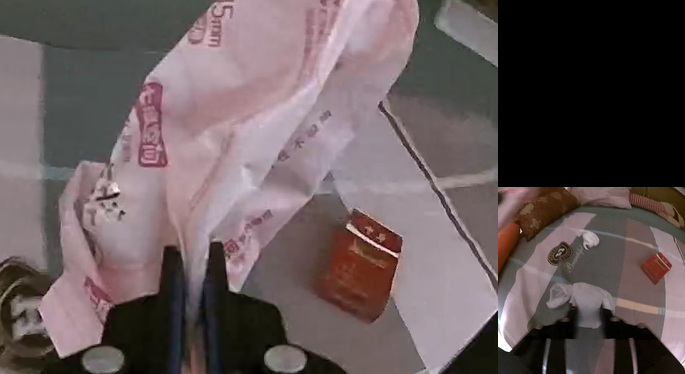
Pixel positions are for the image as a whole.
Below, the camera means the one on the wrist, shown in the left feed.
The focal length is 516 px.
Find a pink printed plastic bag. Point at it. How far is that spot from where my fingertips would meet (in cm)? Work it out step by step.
Where the fingertips would meet: at (189, 268), depth ≈ 13.1 cm
Pink printed plastic bag: at (261, 113), depth ≈ 12.1 cm
Forward = object depth − fingertip depth = 12.1 − 13.1 = -1.0 cm
Right of the fingertips ≈ 1.7 cm
Down from the fingertips ≈ -4.0 cm
Total distance = √(forward² + right² + down²) = √((-1.0)² + 1.7² + (-4.0)²) = 4.5 cm
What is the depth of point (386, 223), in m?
0.47
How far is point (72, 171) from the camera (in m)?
0.40
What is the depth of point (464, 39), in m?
1.03
